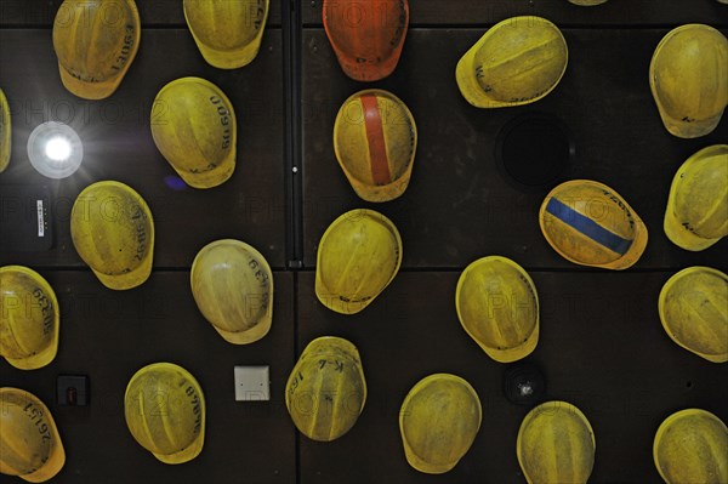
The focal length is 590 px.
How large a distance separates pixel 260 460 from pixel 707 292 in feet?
4.60

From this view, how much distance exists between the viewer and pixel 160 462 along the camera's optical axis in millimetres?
1834

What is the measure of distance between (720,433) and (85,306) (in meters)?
1.91

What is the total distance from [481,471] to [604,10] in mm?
1431

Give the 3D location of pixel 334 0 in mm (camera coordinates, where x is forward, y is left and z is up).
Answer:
(1555, 79, 640)

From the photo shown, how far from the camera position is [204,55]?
1.69 metres

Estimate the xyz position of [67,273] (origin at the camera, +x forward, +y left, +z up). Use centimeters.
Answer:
(177, 90, -10)

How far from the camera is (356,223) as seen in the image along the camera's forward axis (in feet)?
5.31

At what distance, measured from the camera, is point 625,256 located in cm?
172

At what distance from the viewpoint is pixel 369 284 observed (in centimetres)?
161

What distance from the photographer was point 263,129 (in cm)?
173

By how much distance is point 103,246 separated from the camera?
1.62 m

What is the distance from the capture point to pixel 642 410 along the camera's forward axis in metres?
1.80

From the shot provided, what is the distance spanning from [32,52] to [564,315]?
177 cm

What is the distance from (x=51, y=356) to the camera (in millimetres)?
1779

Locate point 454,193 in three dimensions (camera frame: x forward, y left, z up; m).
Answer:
(1.75, -0.27, 0.14)

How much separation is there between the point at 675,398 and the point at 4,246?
6.84 feet

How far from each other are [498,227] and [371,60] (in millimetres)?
609
